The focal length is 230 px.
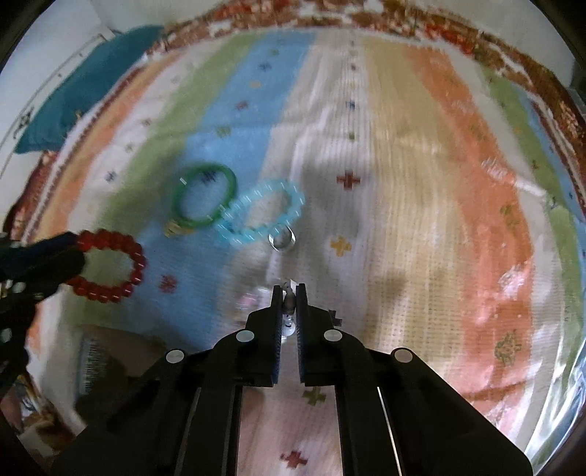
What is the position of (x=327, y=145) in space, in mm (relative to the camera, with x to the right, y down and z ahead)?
(34, -91, 204)

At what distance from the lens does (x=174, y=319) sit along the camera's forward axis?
6.56 inches

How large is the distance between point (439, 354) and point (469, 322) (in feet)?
0.132

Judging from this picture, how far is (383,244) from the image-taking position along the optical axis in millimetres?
166

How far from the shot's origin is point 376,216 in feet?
0.571

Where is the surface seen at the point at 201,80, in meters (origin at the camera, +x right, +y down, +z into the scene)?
(-0.160, -0.282, 0.302)

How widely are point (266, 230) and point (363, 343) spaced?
4.53 inches

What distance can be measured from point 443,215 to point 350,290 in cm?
11.0

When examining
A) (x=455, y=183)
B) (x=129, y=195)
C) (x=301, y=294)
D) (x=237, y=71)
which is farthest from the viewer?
(x=237, y=71)

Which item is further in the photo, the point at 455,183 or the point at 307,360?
the point at 455,183

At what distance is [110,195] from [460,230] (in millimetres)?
409

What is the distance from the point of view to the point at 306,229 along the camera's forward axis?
17.8 centimetres

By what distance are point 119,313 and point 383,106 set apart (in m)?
0.373

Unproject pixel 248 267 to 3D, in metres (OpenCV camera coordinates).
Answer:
(-0.034, 0.022, 0.175)

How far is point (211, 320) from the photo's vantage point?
16.3cm

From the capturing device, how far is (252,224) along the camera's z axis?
18.7 cm

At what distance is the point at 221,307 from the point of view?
0.544 ft

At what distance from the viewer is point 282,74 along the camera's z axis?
0.891ft

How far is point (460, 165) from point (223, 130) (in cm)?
27.3

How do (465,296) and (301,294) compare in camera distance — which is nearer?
(301,294)

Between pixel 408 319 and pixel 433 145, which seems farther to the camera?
pixel 433 145

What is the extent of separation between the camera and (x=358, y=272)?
16.1cm

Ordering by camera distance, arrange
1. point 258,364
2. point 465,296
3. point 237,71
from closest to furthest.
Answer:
point 258,364, point 465,296, point 237,71
